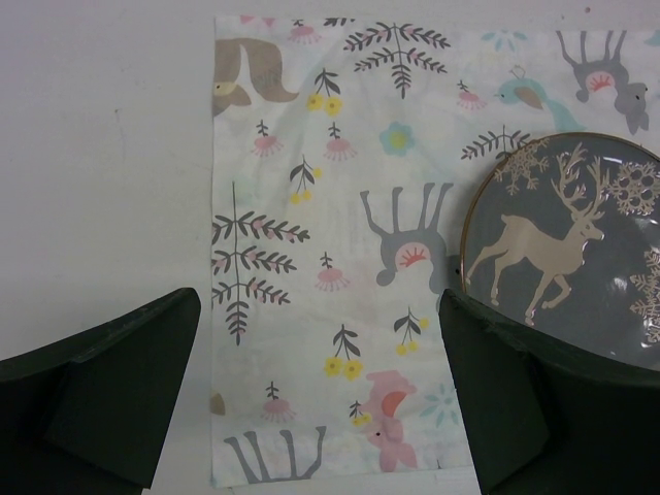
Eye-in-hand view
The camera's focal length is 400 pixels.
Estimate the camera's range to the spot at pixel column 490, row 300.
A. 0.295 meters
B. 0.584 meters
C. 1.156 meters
A
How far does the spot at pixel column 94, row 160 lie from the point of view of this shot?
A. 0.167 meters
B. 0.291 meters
B
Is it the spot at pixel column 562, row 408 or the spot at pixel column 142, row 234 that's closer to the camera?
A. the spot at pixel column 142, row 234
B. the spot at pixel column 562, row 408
B
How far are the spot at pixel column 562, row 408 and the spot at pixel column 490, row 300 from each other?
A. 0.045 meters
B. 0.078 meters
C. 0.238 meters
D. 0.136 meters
C
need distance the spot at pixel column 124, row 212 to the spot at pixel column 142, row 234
0.021 meters
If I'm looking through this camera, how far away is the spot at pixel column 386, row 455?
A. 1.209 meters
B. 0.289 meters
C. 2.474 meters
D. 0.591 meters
B
